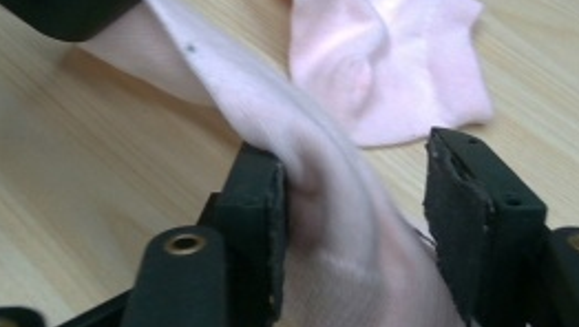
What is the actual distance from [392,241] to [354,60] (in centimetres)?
9.7

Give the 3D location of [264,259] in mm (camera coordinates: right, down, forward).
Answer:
(-4, 14, 72)

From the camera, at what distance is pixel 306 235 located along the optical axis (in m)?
0.090

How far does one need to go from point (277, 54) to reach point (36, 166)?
0.090m

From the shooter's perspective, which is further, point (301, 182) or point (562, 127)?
point (562, 127)

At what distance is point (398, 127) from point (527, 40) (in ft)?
0.289

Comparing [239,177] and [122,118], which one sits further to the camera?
[122,118]

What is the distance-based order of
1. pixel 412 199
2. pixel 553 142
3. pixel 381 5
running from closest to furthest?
pixel 412 199, pixel 553 142, pixel 381 5

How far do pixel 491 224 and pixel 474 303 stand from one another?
13mm

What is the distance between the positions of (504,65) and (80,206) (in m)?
0.169

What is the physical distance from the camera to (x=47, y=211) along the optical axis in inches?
5.51

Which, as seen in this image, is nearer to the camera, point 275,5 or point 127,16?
point 127,16

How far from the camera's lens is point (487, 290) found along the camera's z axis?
0.072 meters

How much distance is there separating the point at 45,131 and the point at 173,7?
0.261 ft

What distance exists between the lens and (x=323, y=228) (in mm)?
88

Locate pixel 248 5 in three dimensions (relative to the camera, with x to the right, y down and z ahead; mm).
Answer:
(-16, -64, 194)

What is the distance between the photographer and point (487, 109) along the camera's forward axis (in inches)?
6.75

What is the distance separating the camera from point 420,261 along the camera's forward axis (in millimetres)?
89

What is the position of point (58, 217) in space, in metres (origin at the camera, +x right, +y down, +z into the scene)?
(-0.065, 0.015, 0.139)

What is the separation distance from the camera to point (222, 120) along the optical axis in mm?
163

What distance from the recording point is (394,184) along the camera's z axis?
0.522ft

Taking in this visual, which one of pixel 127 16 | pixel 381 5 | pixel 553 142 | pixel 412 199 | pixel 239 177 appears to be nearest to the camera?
pixel 239 177

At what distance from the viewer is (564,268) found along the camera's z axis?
6.1 centimetres
